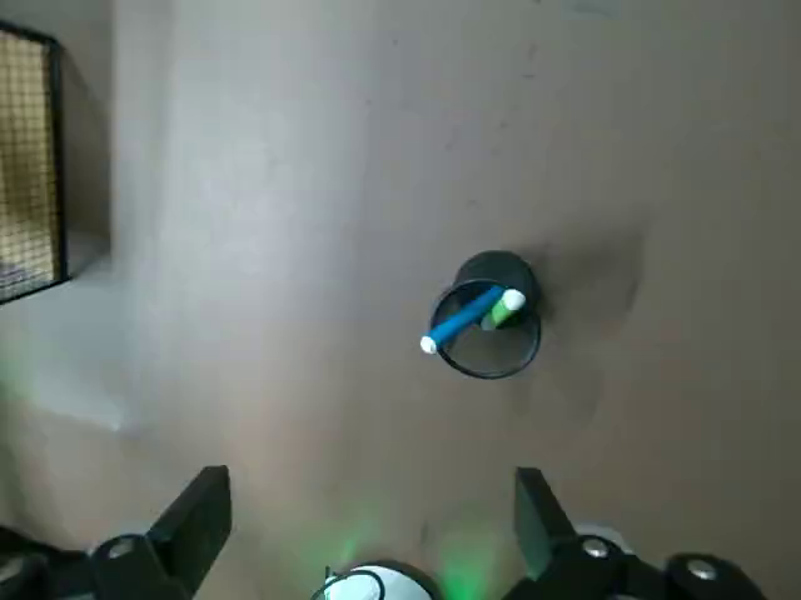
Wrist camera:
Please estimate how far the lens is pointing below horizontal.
63°.
